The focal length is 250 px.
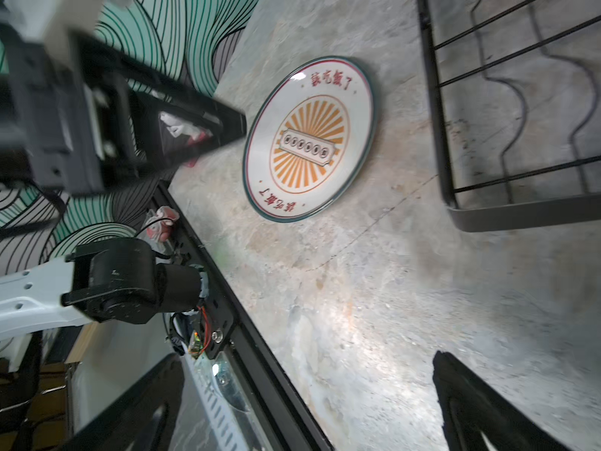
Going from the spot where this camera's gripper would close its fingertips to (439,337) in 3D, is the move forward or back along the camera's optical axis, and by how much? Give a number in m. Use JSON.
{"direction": "forward", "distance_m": 0.101}

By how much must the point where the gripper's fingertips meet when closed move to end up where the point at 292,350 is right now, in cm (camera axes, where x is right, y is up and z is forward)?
(-0.9, -7.8, 18.1)

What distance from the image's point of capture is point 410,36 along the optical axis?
263 mm

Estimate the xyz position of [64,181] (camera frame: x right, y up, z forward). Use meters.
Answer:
(-0.113, 0.020, 0.125)

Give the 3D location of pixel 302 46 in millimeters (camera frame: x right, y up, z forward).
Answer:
(4, 250, 374)

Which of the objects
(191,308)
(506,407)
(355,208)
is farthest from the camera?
(191,308)

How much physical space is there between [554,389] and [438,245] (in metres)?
0.106

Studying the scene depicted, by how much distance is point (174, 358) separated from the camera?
0.296 feet

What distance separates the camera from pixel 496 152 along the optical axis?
0.639 feet

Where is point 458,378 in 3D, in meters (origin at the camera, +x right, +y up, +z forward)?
(0.044, -0.040, 0.070)

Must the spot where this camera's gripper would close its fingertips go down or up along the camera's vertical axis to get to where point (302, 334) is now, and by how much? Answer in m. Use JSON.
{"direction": "down", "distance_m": 0.060}

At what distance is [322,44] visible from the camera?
34.8 cm

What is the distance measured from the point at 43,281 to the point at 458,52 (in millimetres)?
458

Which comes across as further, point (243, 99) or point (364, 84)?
point (243, 99)

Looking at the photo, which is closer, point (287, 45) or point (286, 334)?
point (286, 334)

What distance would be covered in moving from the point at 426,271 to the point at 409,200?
0.061m

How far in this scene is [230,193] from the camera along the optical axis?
0.410m

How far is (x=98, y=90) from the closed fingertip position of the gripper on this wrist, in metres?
0.139

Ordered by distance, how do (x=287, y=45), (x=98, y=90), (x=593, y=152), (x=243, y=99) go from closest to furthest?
1. (x=98, y=90)
2. (x=593, y=152)
3. (x=287, y=45)
4. (x=243, y=99)

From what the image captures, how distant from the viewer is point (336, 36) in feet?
1.097

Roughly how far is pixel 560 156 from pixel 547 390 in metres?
0.145

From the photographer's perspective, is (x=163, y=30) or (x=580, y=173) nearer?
(x=580, y=173)

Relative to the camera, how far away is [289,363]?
27.5 centimetres

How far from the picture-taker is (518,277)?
17.4cm

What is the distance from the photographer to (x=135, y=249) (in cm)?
30.6

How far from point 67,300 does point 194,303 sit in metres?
0.139

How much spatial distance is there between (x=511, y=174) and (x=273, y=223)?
0.246 m
